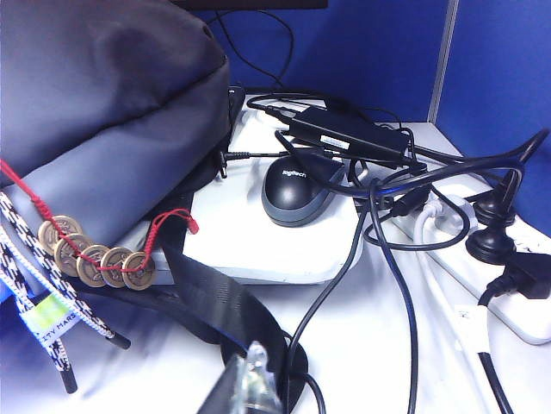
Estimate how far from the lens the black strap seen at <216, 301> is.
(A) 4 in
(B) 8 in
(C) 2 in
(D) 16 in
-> B
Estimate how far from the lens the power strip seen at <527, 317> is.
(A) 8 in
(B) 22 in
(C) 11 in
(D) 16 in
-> C
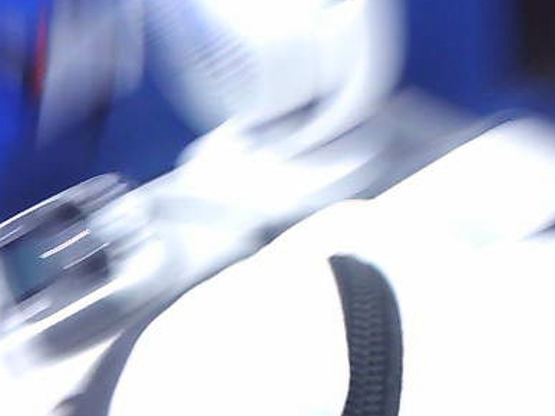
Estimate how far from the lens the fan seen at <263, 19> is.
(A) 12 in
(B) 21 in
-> B
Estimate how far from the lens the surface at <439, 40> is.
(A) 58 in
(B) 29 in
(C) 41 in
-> B
